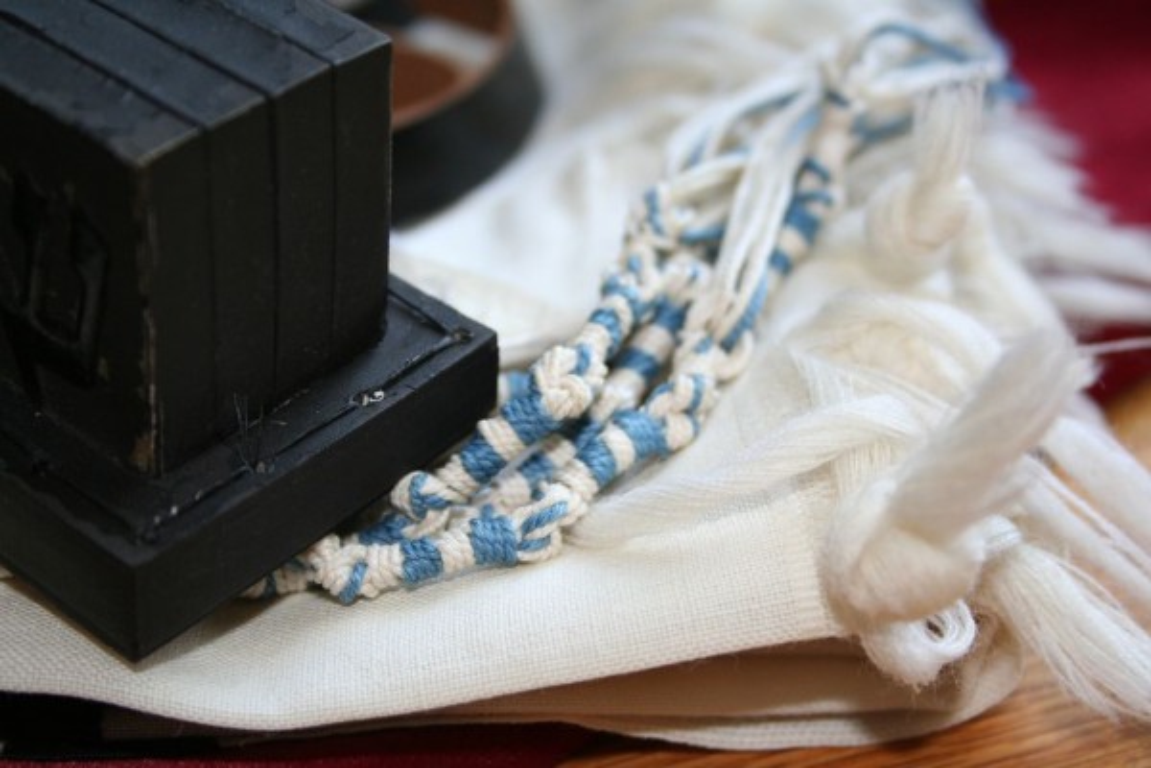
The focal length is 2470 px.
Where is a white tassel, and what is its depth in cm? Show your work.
Location: (946, 492)
Edges: (846, 615), (1065, 342)
Apparent span = sqrt((1065 - 846)**2 + (615 - 342)**2) = 350 px
Physical span ~ 4.3 cm
Distance from the camera = focal length * physical span / apparent span = 2470 * 4.3 / 350 = 30.3 cm
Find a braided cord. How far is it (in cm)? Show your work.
Location: (630, 342)
Edges: (348, 601), (923, 37)
Apparent span = sqrt((923 - 348)**2 + (601 - 37)**2) = 805 px
Physical span ~ 11.5 cm
Distance from the camera = focal length * physical span / apparent span = 2470 * 11.5 / 805 = 35.3 cm
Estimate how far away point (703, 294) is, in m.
0.363
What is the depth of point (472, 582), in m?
0.332
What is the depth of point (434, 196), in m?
0.412
